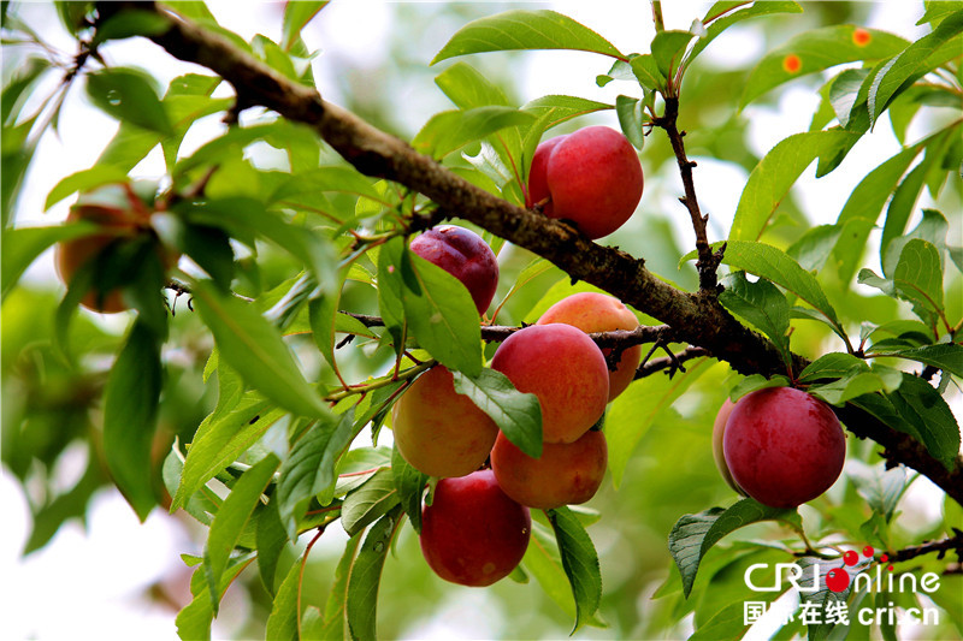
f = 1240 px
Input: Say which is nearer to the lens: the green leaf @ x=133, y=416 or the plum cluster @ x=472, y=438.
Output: The green leaf.
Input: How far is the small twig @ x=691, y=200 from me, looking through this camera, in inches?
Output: 21.3 inches.
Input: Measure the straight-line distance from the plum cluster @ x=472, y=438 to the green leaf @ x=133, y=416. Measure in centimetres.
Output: 14.6 centimetres.
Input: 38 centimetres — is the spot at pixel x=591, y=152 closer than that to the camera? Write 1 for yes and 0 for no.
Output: 0
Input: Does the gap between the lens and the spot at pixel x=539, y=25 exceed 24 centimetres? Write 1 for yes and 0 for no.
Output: 1
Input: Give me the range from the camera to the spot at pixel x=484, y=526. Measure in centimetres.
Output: 57.2 centimetres.
